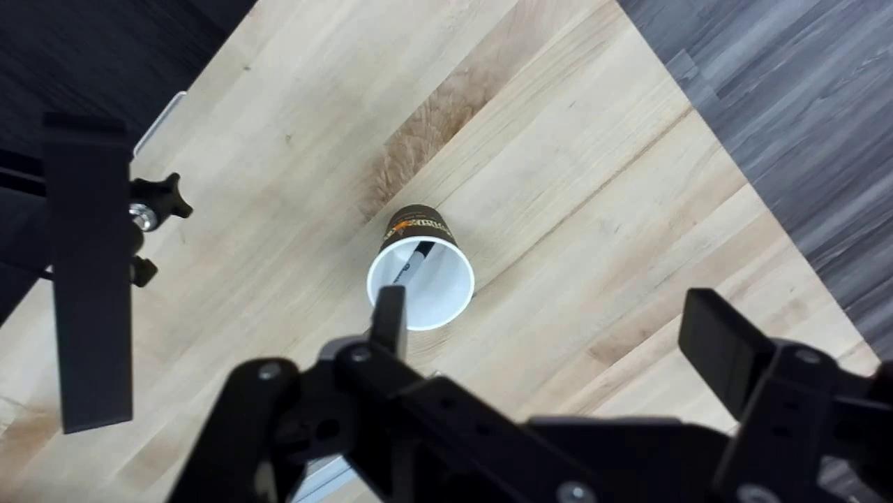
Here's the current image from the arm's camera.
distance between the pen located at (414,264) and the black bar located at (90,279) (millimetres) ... 249
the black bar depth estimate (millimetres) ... 259
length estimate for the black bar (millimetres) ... 167
